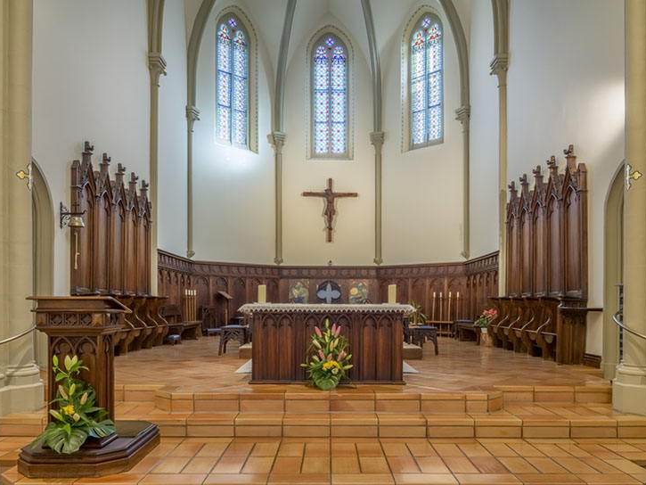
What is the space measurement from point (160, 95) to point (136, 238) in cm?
324

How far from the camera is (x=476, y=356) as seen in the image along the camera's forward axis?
35.7 ft

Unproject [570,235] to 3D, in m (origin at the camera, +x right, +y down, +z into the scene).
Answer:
(3.65, -0.10, 9.72)

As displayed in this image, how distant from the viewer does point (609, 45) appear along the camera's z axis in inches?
336

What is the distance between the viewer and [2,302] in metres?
6.60

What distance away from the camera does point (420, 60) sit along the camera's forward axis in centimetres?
1747

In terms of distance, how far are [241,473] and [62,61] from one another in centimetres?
651

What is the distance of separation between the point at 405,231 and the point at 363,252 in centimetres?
140

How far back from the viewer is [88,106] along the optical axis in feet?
32.9

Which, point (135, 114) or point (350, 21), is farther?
point (350, 21)

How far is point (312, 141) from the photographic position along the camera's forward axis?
18.5 metres

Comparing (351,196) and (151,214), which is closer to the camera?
(151,214)

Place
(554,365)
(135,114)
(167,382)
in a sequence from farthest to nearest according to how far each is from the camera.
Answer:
(135,114) → (554,365) → (167,382)

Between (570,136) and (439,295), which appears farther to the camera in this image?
(439,295)

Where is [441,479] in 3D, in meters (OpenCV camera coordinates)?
(0.89, 1.78, 4.97)

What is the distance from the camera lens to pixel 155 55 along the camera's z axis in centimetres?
1287

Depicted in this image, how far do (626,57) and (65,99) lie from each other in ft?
23.4

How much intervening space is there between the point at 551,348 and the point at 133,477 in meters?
7.02

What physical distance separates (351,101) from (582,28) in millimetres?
9476

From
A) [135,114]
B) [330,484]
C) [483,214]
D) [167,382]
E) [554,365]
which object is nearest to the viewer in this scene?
[330,484]

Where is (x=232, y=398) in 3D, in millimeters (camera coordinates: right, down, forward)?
(-932, 1596, 6804)

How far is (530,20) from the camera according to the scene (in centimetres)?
1161

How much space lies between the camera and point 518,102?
12.3 m
